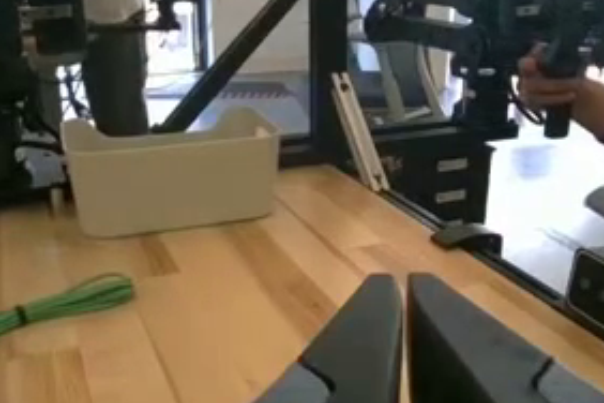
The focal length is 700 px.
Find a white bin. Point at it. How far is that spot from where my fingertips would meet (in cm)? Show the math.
Where the fingertips would meet: at (405, 311), depth: about 11.0 cm
White bin: at (157, 183), depth: about 61.6 cm
Forward = object depth - fingertip depth = 61.6 - 11.0 = 50.6 cm
Right of the fingertips: about -17.3 cm
Down from the fingertips: about -2.5 cm
Straight-line distance = sqrt(forward^2 + right^2 + down^2) = sqrt(50.6^2 + (-17.3)^2 + (-2.5)^2) = 53.5 cm
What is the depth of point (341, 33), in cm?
78.4
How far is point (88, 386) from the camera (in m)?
0.413
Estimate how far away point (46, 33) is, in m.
0.543
